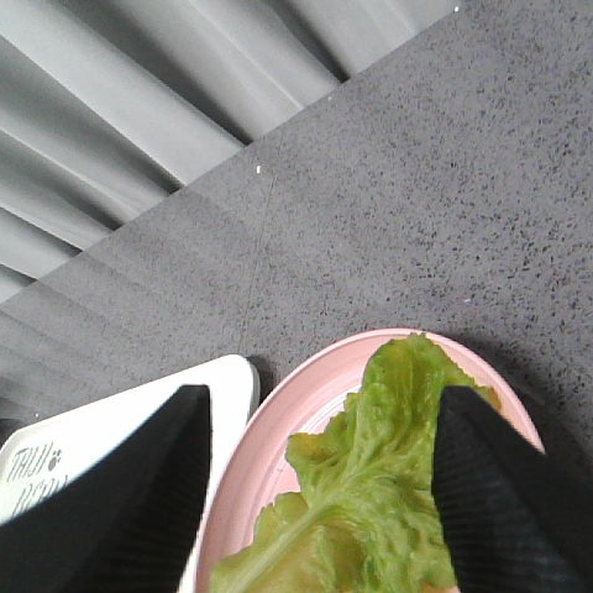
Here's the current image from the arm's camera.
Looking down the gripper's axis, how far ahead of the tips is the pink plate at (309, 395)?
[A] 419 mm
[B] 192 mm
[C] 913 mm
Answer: [B] 192 mm
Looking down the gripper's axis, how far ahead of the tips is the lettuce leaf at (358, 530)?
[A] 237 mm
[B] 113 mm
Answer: [B] 113 mm
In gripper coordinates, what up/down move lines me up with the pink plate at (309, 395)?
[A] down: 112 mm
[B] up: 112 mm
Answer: [A] down: 112 mm
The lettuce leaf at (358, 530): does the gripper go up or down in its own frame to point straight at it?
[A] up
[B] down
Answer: [B] down
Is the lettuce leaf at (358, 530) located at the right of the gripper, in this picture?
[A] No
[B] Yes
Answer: [B] Yes
